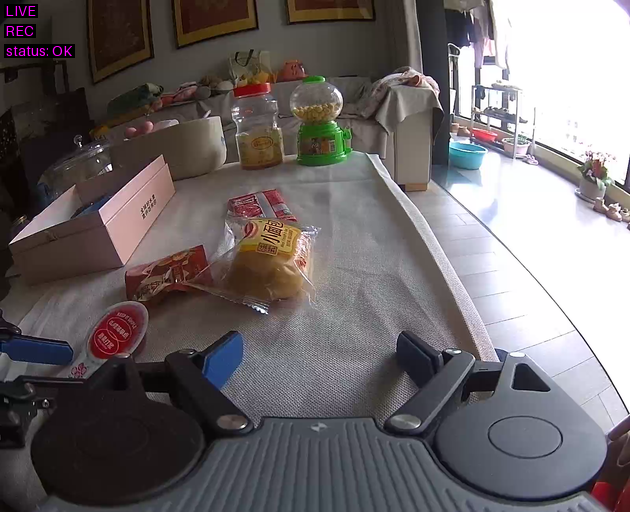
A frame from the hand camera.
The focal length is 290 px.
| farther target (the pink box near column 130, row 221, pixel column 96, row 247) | The pink box near column 130, row 221. |
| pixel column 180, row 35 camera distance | 1.62 meters. |
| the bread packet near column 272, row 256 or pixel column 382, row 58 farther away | Pixel column 382, row 58. |
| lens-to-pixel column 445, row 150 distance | 2.07 meters. |
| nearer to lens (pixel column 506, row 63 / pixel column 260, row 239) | Pixel column 260, row 239. |
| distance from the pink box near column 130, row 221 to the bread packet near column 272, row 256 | 0.21 meters. |
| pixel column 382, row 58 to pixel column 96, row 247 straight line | 2.43 meters. |
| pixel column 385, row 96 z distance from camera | 1.41 meters. |
